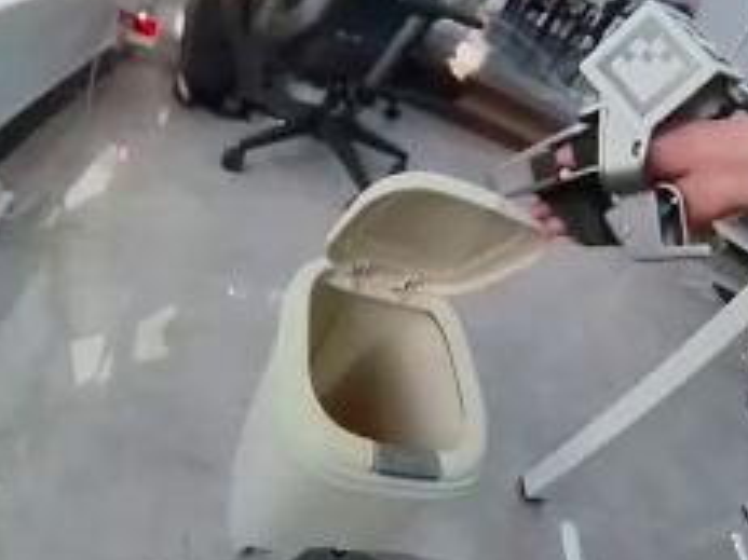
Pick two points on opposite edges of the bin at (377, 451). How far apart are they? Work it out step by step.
Actual size ~ 22.3 cm
Edge pixels: (277, 343), (480, 399)
Size in pixels = sqrt((480 - 277)**2 + (399 - 343)**2) = 211 px
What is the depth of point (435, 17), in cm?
102.9
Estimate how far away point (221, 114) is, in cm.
155.3
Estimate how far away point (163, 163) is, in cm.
125.6
